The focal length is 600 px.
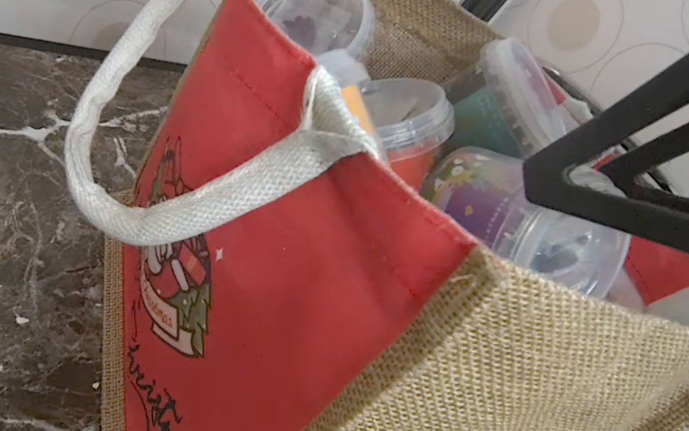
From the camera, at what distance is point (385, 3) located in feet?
1.135

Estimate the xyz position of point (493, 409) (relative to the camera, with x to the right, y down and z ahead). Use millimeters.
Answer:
(47, 60, 214)

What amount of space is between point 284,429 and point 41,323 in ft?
0.647

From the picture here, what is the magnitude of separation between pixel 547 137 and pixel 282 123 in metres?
0.171

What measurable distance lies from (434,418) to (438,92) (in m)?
0.159

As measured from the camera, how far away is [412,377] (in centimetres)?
18.7

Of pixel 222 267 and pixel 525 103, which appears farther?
pixel 525 103

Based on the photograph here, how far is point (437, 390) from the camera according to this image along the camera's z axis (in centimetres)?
19.6

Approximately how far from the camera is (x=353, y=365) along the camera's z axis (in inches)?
7.88

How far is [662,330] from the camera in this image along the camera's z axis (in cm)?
21.8

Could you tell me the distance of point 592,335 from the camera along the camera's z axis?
0.663 ft

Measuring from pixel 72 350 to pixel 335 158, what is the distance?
23.8cm

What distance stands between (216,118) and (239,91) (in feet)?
0.062

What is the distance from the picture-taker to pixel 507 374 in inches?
7.90

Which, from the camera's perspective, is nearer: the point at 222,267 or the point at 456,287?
the point at 456,287

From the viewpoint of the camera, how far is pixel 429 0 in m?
0.349

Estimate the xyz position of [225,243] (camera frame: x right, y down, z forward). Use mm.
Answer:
(-51, 11, 248)

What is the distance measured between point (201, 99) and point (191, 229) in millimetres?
58

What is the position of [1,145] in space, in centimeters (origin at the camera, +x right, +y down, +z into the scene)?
(-24.5, -4.6, 39.1)

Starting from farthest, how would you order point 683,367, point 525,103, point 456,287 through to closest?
1. point 525,103
2. point 683,367
3. point 456,287

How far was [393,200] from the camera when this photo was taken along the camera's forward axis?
0.588ft

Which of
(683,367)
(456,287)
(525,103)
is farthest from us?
(525,103)
